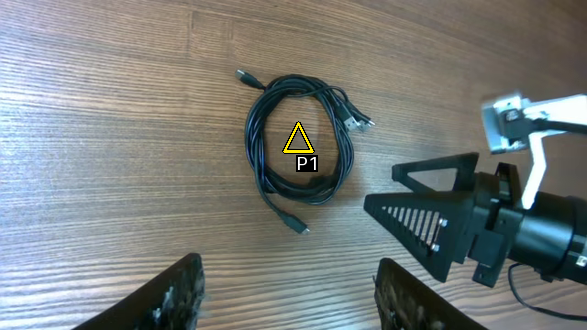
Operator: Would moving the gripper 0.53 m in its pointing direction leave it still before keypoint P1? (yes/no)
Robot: No
